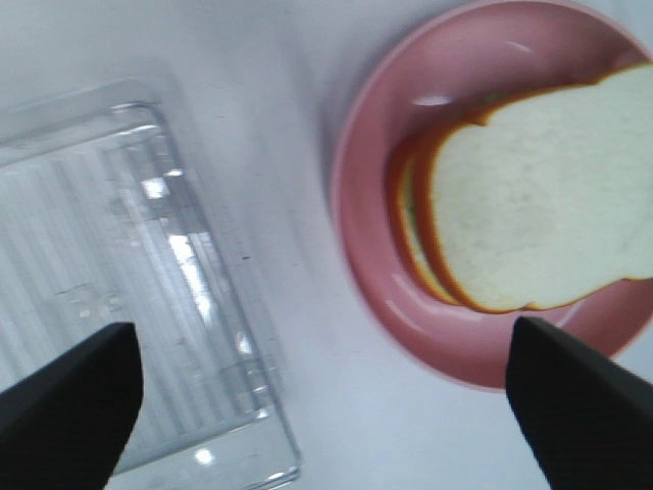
* **the pink plate near 366,224 camera distance:** 272 mm
* **the pink plate near 366,224 / the point at 244,383 distance:** 112 mm
* **the point at 300,132 distance from the point at 253,373:** 135 mm
* **the point at 244,383 depth (from camera):** 281 mm
* **the point at 270,247 depth value:** 271 mm
* **range to the point at 250,468:** 291 mm
